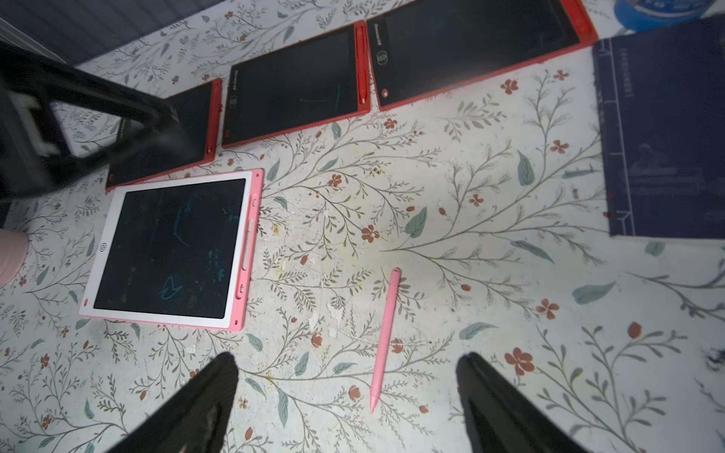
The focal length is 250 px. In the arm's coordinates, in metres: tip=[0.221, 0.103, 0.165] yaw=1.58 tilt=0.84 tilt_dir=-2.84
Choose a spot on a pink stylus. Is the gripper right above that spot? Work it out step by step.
Pink stylus: pixel (383, 343)
Going straight down, the gripper lands at: (403, 337)
Offset right in the image ≈ -0.018 m
Offset up in the image ≈ -0.006 m
Image right, in the arm's axes = (cos(yaw), sin(yaw)) = (cos(1.58), sin(1.58)) = (-0.009, 1.000)
Image up, in the arm's axes = (-sin(yaw), cos(yaw)) = (-1.000, -0.009)
Move = offset right × image right + offset up × image up = -0.018 × (-0.009, 1.000) + (-0.006) × (-1.000, -0.009) = (0.006, -0.018) m
New position = tip + move = (0.221, 0.103) + (0.006, -0.018) = (0.227, 0.085) m
Distance to move = √(0.006² + (-0.018)²) = 0.019 m
Lined up (within 0.02 m)? 0.019 < 0.02, so yes
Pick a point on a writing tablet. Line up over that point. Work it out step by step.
Writing tablet: pixel (441, 44)
Going straight down, the gripper lands at: (403, 337)
Offset right in the image ≈ 0.064 m
Offset up in the image ≈ 0.300 m
Image right, in the arm's axes = (cos(yaw), sin(yaw)) = (cos(1.58), sin(1.58)) = (-0.009, 1.000)
Image up, in the arm's axes = (-sin(yaw), cos(yaw)) = (-1.000, -0.009)
Move = offset right × image right + offset up × image up = 0.064 × (-0.009, 1.000) + 0.300 × (-1.000, -0.009) = (-0.301, 0.061) m
New position = tip + move = (0.221, 0.103) + (-0.301, 0.061) = (-0.080, 0.164) m
Distance to move = √((-0.301)² + 0.061²) = 0.307 m
Lined up already (within 0.02 m)? 0.307 ≥ 0.02, so no
